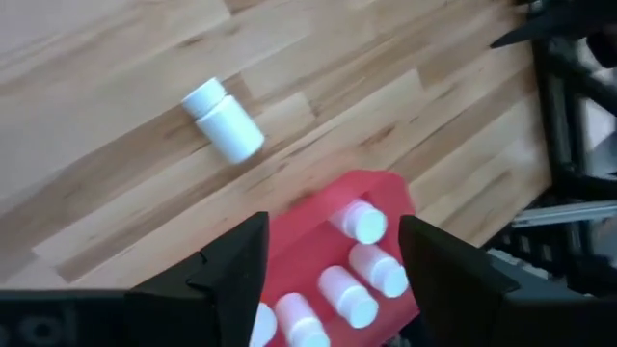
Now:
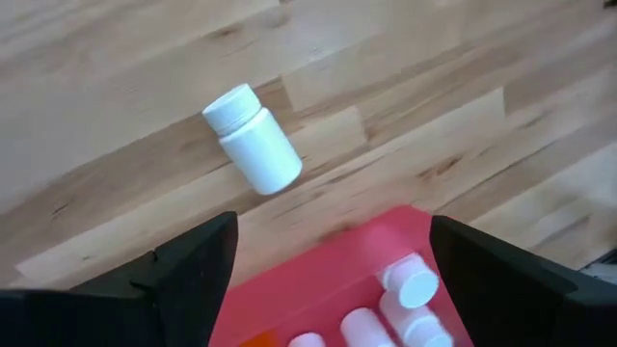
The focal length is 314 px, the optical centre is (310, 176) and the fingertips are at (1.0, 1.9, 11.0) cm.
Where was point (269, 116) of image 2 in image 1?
[233, 101]
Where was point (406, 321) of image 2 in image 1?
[369, 266]
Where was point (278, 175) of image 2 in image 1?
[247, 145]
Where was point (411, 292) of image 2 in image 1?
[365, 229]
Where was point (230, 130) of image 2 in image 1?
[203, 113]
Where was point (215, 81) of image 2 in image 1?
[187, 79]
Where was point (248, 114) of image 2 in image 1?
[217, 98]
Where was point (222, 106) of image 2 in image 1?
[194, 95]
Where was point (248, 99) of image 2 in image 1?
[214, 88]
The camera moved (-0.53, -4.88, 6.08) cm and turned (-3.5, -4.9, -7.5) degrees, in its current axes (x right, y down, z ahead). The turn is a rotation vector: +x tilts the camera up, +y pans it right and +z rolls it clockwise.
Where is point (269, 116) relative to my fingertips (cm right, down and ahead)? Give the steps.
Match in image 1: (233, 101)
Lens distortion: small
Without the rotation = (233, 101) rotated by (3.5, 4.9, 7.5) degrees = (271, 74)
Shift in y = 74 − 116 = -42 px
Pixels from centre = 74 − 176 = -102 px
Depth = (focal length × move down − pixels from centre × move ahead) ÷ shift = (314 × (-4.88) − (-102) × 6.08) ÷ (-42) = (-1532.32 − (-620.16)) ÷ (-42) = -912.16 ÷ (-42) = 21.7 cm
Right of the camera = (x − centre x) × depth ÷ focal length = (269 − 310) × 21.7 ÷ 314 = -2.8 cm
Down from the camera = (y − centre y) × depth ÷ focal length = (116 − 176) × 21.7 ÷ 314 = -4.1 cm
From the fingertips = (right, down, depth) − fingertips = (-2.8, -4.1, 21.7) − (1.0, 1.9, 11.0) = (-3.8, -6.0, 10.7) cm
Between the fingers? no
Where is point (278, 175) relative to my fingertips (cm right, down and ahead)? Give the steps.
Match in image 1: (247, 145)
Lens distortion: small
Without the rotation = (247, 145) rotated by (3.5, 4.9, 7.5) degrees = (280, 120)
Shift in y = 120 − 175 = -55 px
Pixels from centre = 120 − 176 = -56 px
Depth = (focal length × move down − pixels from centre × move ahead) ÷ shift = (314 × (-4.88) − (-56) × 6.08) ÷ (-55) = (-1532.32 − (-340.48)) ÷ (-55) = -1191.84 ÷ (-55) = 21.7 cm
Right of the camera = (x − centre x) × depth ÷ focal length = (278 − 310) × 21.7 ÷ 314 = -2.2 cm
Down from the camera = (y − centre y) × depth ÷ focal length = (175 − 176) × 21.7 ÷ 314 = -0.1 cm
From the fingertips = (right, down, depth) − fingertips = (-2.2, -0.1, 21.7) − (1.0, 1.9, 11.0) = (-3.2, -2.0, 10.7) cm
Between the fingers? no
